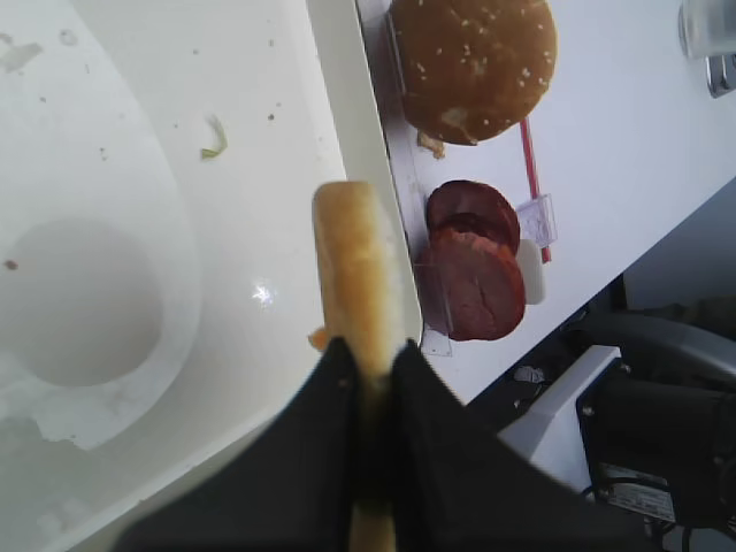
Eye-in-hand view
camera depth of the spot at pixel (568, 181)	47.7 cm
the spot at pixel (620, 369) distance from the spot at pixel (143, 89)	41.7 cm
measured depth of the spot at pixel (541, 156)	44.5 cm
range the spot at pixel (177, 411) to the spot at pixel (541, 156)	33.3 cm
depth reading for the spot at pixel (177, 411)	23.0 cm
